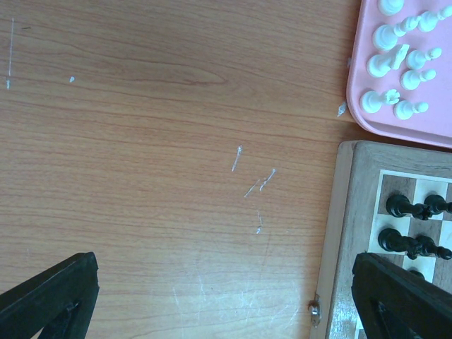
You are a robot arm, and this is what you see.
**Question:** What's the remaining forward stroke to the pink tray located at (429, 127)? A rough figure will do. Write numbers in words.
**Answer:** Sixteen centimetres.

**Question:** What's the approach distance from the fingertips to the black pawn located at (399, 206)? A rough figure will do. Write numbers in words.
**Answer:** Ten centimetres.

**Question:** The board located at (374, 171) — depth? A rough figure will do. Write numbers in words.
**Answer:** Twenty-one centimetres.

